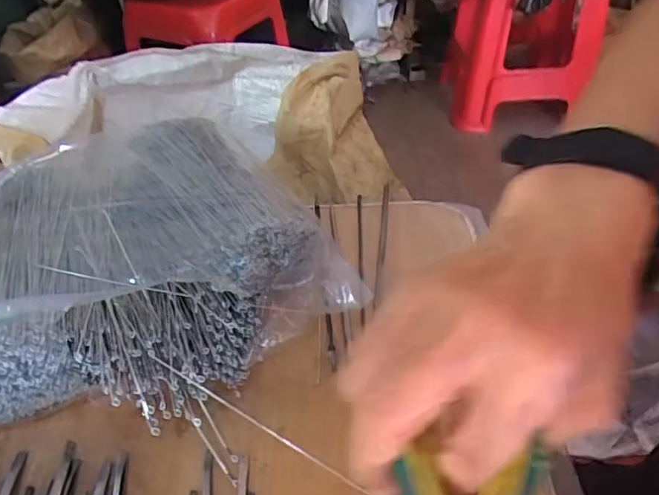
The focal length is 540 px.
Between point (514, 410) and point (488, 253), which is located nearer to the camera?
point (514, 410)

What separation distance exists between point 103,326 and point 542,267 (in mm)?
216

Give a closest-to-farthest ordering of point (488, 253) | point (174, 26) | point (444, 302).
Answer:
point (444, 302) < point (488, 253) < point (174, 26)

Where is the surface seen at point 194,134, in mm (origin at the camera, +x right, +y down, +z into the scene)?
(-103, -86, 403)

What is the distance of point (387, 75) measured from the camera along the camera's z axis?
196.9 cm

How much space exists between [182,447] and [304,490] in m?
0.068

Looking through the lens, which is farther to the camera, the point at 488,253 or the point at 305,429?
the point at 305,429

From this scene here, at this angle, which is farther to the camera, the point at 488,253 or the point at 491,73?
the point at 491,73

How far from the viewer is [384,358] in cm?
20.6

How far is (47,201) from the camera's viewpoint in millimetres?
344

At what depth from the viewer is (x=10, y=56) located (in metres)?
1.320

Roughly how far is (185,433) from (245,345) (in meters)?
0.057

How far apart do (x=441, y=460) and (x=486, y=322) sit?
0.049 m

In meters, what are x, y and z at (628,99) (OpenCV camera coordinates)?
(0.149, -0.074, 0.276)

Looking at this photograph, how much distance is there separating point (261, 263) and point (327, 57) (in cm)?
24.0

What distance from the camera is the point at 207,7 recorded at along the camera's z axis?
1.178 metres

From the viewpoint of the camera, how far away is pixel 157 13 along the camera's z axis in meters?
1.283

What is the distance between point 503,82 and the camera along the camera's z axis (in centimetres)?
159.1

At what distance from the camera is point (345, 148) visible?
0.471 metres

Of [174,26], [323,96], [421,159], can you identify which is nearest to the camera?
[323,96]

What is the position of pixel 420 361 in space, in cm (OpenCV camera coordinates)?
(3.1, 4.0, 19.1)

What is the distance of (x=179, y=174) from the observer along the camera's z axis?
0.364 meters

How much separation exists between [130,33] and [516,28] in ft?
3.963
